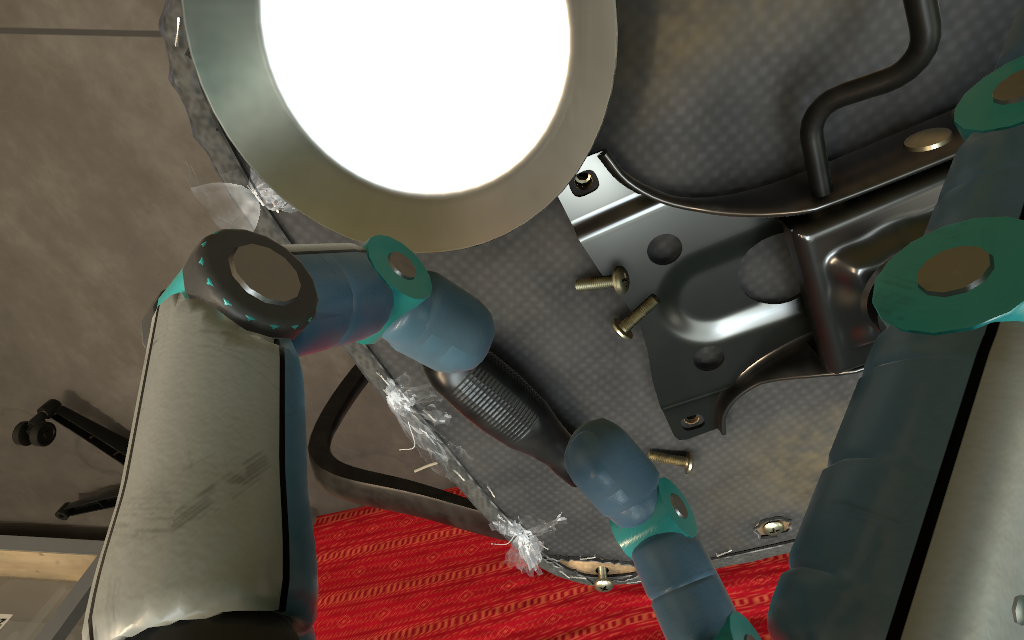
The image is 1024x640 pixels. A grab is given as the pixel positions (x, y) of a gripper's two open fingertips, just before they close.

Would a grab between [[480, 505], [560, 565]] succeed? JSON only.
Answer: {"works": true}

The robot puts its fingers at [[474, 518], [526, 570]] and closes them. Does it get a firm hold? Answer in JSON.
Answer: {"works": false, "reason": "misses"}

